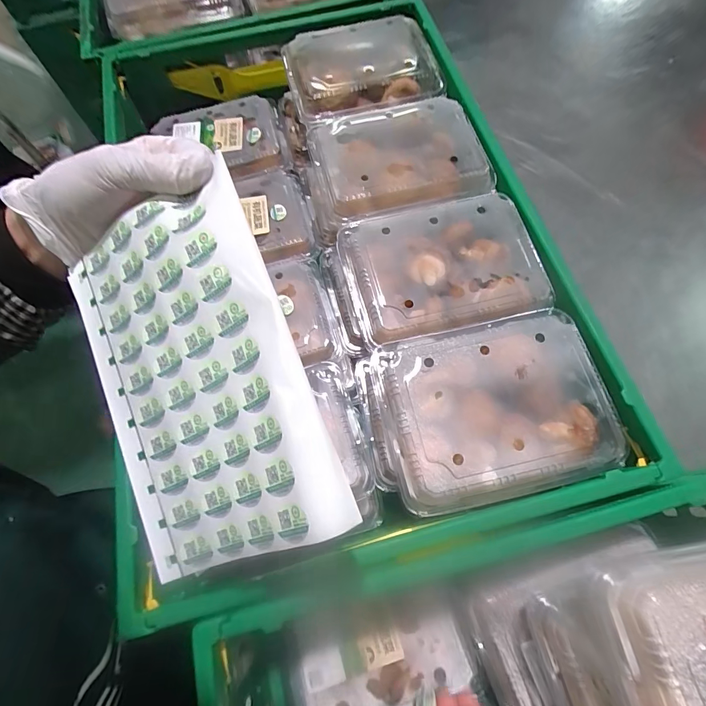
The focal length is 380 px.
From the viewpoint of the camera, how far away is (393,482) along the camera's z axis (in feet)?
1.16

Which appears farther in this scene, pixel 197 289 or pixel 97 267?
pixel 97 267

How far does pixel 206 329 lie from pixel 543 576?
0.30 metres

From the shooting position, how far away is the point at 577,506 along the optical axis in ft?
0.87

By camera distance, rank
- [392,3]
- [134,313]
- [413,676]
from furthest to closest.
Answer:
[392,3]
[413,676]
[134,313]

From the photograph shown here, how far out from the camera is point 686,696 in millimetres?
162

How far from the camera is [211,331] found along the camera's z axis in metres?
0.21

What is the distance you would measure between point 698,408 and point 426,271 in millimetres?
435

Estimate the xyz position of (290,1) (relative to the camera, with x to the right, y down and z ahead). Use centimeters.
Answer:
(-8.2, -46.1, 50.4)

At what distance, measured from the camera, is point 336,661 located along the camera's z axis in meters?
0.34

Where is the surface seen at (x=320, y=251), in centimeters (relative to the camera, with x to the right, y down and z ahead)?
(-3.7, -11.8, 44.7)

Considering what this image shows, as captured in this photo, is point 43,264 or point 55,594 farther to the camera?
point 43,264

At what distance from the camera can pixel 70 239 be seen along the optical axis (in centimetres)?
24.6

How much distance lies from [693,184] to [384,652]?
0.81m

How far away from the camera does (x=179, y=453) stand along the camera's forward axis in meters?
0.22

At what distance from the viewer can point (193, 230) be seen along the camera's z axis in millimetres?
207

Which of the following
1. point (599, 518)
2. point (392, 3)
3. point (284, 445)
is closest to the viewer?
point (284, 445)

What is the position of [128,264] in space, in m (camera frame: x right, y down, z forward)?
(-0.137, -0.054, 0.234)

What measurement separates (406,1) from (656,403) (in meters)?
0.60

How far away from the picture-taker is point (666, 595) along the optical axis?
17.8 centimetres

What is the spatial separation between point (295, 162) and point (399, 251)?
24.0cm

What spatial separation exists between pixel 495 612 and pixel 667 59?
101.6cm

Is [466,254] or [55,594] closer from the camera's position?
[55,594]
